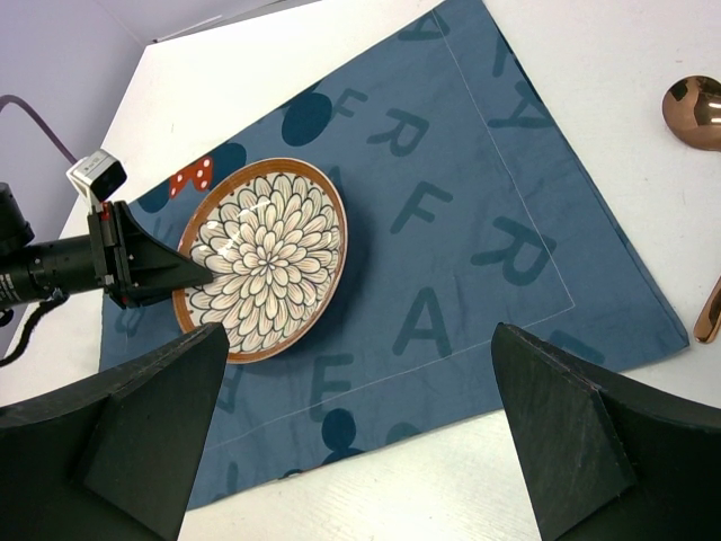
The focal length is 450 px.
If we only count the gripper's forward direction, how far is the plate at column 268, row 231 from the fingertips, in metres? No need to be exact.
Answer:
0.25 m
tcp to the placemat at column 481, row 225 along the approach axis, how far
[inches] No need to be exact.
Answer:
7 in
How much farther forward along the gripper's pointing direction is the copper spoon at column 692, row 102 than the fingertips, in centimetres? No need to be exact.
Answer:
20 cm
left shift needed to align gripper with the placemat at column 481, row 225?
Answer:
no
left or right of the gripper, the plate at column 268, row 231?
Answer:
left
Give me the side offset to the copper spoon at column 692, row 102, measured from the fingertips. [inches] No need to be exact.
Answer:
right: 9 in
